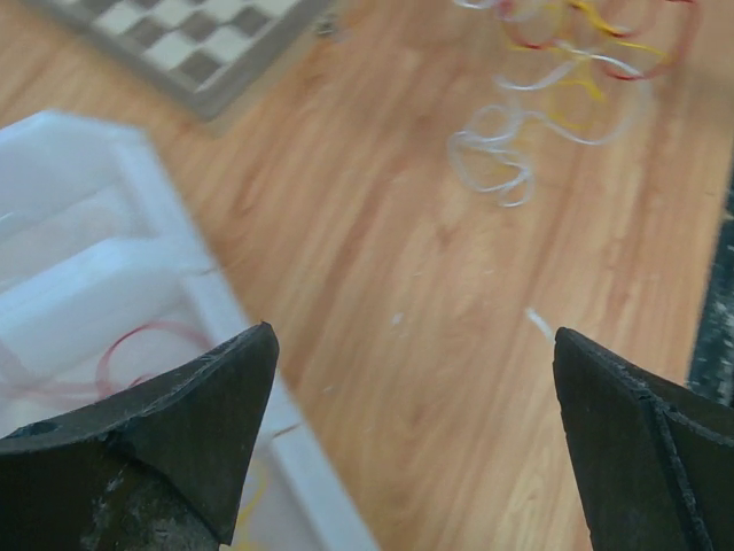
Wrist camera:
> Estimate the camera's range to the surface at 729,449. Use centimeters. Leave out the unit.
6.3
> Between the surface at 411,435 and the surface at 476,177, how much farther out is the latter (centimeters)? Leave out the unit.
6.5
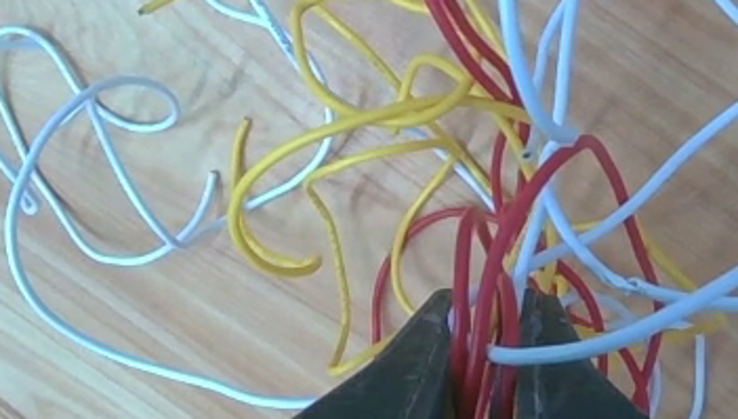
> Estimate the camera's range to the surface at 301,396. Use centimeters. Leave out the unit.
23.4
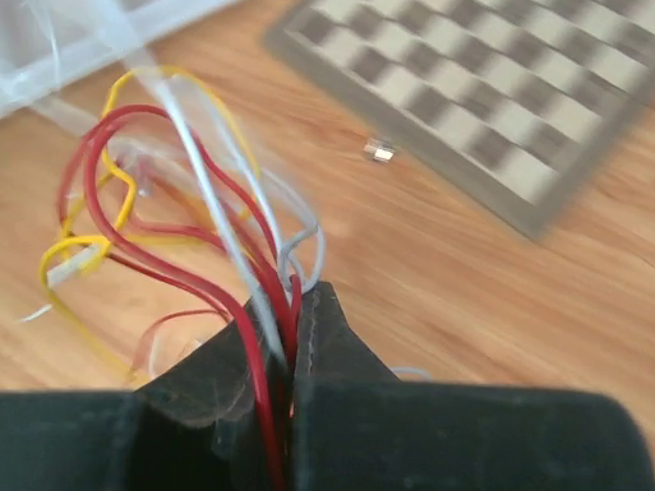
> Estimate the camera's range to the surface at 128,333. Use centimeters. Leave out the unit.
44.3
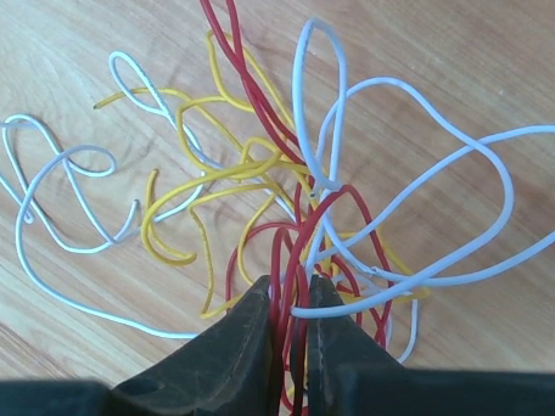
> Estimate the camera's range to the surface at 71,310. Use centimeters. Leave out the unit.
24.6
